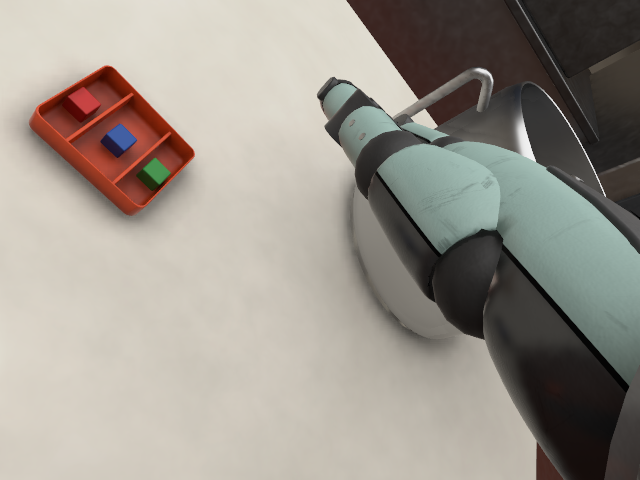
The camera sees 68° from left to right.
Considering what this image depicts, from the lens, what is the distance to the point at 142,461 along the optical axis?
0.453 m

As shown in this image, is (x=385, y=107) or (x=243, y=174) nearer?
(x=243, y=174)

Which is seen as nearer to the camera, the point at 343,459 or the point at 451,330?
the point at 343,459

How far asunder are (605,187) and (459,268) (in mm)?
2592

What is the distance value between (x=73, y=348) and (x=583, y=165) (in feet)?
2.833

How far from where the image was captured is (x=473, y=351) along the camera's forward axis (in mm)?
968

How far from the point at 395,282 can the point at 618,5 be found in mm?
2119

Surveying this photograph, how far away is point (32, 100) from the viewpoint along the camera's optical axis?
1.633 feet

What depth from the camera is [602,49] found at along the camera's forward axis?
223.1 cm

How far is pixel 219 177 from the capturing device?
0.644m

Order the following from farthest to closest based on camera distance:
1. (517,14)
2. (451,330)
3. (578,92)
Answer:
(578,92), (517,14), (451,330)

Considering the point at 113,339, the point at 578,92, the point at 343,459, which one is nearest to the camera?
the point at 113,339

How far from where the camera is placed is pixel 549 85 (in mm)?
2392

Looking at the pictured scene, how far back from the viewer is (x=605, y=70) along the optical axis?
9.583ft

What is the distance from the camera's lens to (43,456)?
1.310ft

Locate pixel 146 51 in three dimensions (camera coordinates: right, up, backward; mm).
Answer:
(-231, 251, -630)

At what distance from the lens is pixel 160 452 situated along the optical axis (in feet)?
1.533

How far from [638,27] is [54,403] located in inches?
103.56

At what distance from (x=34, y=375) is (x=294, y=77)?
0.634m

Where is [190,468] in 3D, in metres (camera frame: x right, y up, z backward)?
(-0.132, -0.233, -0.482)

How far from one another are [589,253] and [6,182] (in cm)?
51.7

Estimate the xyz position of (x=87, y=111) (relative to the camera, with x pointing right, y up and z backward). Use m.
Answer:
(-0.251, 0.139, -0.511)

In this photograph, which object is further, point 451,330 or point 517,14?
point 517,14
